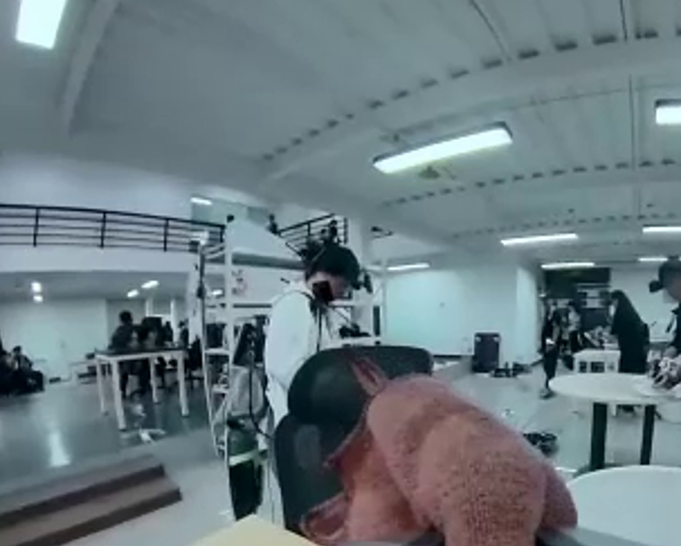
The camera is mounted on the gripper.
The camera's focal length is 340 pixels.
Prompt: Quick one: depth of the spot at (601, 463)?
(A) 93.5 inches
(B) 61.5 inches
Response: B

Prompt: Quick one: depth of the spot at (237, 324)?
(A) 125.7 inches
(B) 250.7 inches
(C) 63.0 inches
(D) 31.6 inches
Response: A

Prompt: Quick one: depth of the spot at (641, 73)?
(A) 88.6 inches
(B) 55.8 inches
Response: B

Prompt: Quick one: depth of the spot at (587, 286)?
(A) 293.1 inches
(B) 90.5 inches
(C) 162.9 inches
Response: C

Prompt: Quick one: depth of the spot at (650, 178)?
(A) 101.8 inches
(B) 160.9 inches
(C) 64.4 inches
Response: A

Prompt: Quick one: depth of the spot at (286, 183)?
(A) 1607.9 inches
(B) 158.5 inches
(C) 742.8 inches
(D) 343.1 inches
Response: B

